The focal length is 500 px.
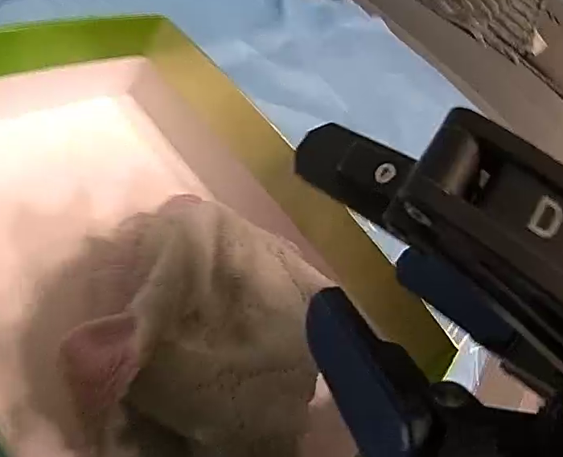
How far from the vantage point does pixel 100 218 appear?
10.32 inches

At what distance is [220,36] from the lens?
1.444ft

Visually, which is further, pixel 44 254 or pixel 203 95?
pixel 203 95

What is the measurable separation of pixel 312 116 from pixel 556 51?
1026 millimetres

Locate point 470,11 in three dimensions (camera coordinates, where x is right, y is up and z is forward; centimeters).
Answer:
(47.9, 47.7, 103.4)

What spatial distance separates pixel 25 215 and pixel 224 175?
125 millimetres

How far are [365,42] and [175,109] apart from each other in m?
0.38

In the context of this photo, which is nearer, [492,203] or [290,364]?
[492,203]

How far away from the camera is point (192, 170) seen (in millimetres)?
321

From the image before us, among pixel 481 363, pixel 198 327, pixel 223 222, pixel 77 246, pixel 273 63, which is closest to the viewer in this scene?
pixel 198 327

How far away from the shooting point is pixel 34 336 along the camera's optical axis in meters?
0.21

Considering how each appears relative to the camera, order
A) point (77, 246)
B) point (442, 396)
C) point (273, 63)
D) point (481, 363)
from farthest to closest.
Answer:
point (273, 63)
point (481, 363)
point (77, 246)
point (442, 396)

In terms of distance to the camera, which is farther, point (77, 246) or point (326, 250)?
point (326, 250)

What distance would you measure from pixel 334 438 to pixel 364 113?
31.8 centimetres

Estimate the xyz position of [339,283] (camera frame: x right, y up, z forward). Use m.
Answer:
(0.034, -0.032, 0.283)

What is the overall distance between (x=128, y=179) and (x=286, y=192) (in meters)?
0.10

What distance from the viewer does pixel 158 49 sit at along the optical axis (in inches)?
11.88

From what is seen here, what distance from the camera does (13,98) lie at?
0.25 m

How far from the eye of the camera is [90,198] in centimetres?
26.5

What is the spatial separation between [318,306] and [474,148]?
52 mm

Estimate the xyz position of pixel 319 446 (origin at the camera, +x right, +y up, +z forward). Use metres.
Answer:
(0.027, -0.116, 0.247)

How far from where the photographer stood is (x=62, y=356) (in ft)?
0.65

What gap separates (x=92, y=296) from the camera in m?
0.23
